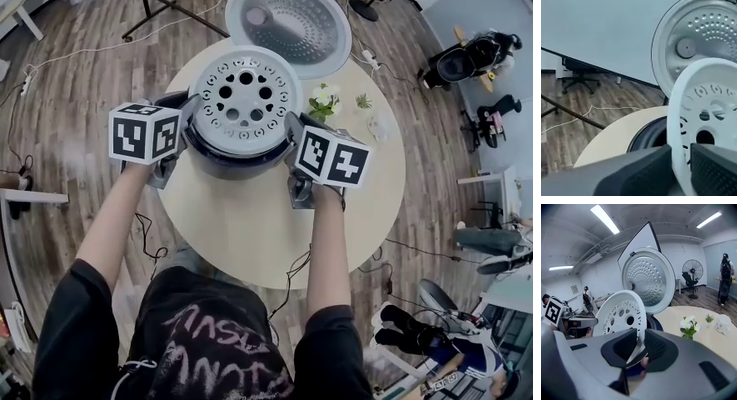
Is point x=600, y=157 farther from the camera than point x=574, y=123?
Nope

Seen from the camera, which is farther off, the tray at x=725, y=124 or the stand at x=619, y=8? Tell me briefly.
The stand is further away.

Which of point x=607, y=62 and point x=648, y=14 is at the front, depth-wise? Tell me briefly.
Point x=648, y=14 is nearer.

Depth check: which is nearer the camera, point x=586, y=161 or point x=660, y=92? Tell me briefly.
It looks like point x=586, y=161 is nearer.

